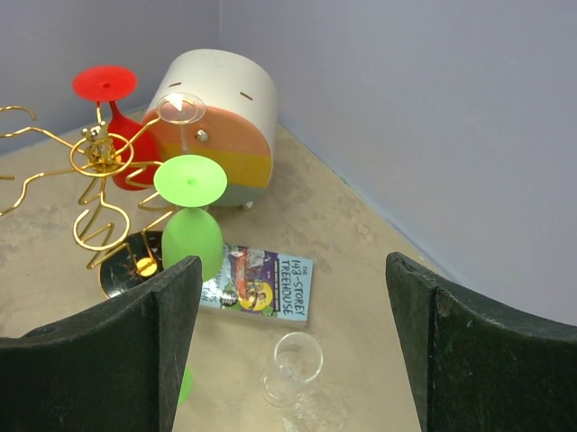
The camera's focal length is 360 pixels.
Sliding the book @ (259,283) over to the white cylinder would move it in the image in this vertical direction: up.
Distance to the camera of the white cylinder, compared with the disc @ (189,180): farther.
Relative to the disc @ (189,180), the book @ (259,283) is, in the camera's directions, 50 millimetres right, 156 millimetres down and 251 millimetres forward.
